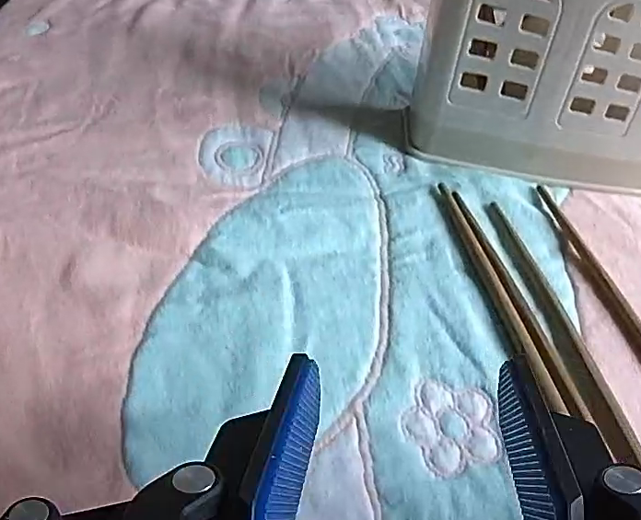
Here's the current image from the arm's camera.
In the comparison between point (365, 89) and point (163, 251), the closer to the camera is point (163, 251).
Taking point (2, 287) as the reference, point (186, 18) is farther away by 199 mm.
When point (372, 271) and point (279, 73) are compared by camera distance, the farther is point (279, 73).
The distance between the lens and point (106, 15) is 420 mm.
